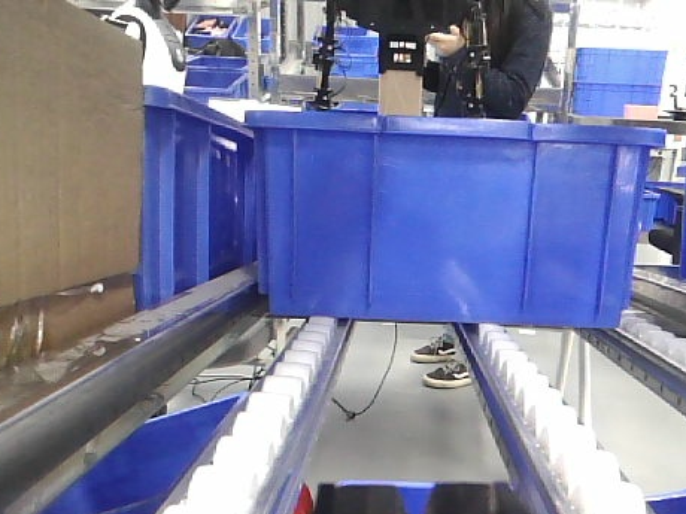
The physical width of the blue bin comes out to 17.2 cm.
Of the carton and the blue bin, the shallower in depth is the carton.
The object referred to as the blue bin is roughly 33.2 cm long.
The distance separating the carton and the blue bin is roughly 36.0 cm.
